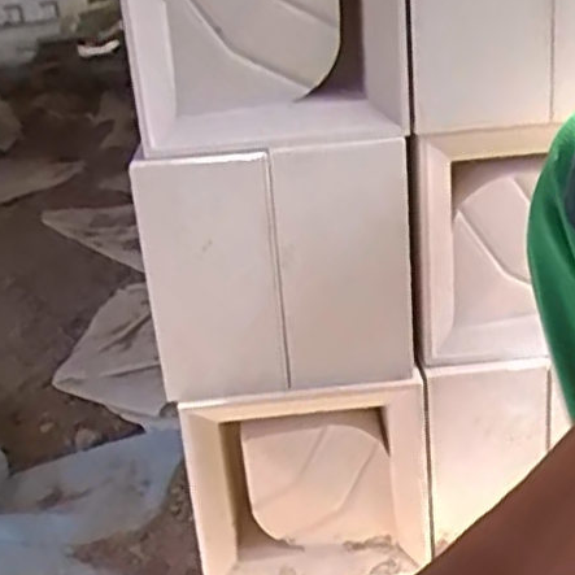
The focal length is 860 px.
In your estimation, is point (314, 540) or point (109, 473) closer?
point (314, 540)

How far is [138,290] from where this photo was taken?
59.82 inches

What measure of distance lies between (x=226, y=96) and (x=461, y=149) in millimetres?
185

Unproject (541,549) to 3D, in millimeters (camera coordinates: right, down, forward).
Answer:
(100, 103, 338)

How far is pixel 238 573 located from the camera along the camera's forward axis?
30.48 inches

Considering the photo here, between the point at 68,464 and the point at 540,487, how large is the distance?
0.750 m

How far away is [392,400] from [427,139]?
0.724ft

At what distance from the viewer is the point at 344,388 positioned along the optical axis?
2.321ft

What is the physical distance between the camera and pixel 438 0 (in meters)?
0.599

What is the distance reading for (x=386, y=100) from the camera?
0.630 meters

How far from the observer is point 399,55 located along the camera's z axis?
0.616 meters

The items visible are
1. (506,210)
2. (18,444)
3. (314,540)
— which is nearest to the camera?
(506,210)

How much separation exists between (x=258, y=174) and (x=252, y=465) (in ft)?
0.858

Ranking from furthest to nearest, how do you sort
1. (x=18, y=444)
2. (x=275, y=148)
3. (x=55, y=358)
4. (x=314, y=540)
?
(x=55, y=358)
(x=18, y=444)
(x=314, y=540)
(x=275, y=148)

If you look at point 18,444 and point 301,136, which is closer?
point 301,136

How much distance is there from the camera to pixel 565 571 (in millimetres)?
347

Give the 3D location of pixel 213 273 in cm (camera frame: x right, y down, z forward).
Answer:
(-5.6, -1.1, 65.7)

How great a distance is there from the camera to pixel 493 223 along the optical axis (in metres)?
0.697

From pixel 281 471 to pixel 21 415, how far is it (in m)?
0.516

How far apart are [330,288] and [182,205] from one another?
0.444 ft

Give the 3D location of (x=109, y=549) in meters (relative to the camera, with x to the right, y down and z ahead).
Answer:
(-0.176, 0.259, 0.864)

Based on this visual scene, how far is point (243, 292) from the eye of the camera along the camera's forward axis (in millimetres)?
668

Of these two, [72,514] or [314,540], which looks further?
[72,514]
